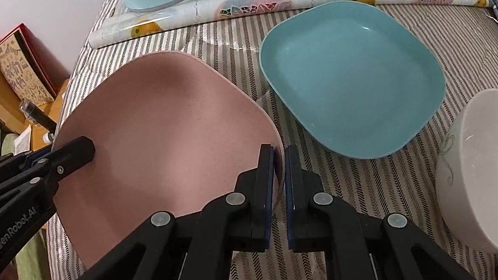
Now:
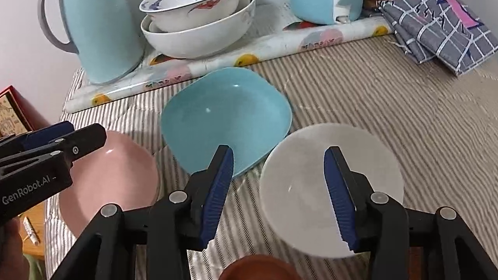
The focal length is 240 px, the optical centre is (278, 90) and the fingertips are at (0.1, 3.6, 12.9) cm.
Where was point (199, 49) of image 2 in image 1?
out of view
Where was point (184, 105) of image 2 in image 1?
[295, 40]
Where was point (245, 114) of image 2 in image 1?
[380, 63]
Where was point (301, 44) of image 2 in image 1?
out of view
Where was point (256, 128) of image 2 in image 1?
[399, 84]
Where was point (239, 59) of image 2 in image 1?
out of view
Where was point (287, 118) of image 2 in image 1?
[440, 76]
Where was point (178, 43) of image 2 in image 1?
out of view
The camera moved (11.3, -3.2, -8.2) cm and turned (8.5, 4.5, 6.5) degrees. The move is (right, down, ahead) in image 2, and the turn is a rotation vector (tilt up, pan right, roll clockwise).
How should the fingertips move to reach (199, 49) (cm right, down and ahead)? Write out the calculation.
In image 1: out of view, so can't triangulate
Depth ≈ 32.4 cm
Right of the camera ≈ -11.3 cm
Down from the camera ≈ -5.9 cm
From the fingertips = (right, down, depth) − fingertips = (-11.3, -5.9, 32.4) − (0.1, 3.6, 12.9) = (-11.4, -9.5, 19.5) cm
Would the fingertips close on that exact spot? no
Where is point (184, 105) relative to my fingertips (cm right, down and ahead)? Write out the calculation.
In image 1: (295, 40)
Lens distortion: small
With the camera's turn undone = (295, 40) rotated by (-8.5, -4.5, -6.5) degrees = (272, 76)
Disparity in x = 272 − 184 = 88 px
Pixels from centre = 272 − 278 = -6 px
Depth = (focal length × move right − pixels from centre × move ahead) / disparity = (240 × 11.3 − (-6) × (-8.2)) / 88 = (2712 − 49.2) / 88 = 2662.8 / 88 = 30.3 cm
Right of the camera ≈ -12.5 cm
Down from the camera ≈ 2.0 cm
From the fingertips = (right, down, depth) − fingertips = (-12.5, 2.0, 30.3) − (0.1, 3.6, 12.9) = (-12.6, -1.6, 17.4) cm
Would the fingertips close on that exact spot? no
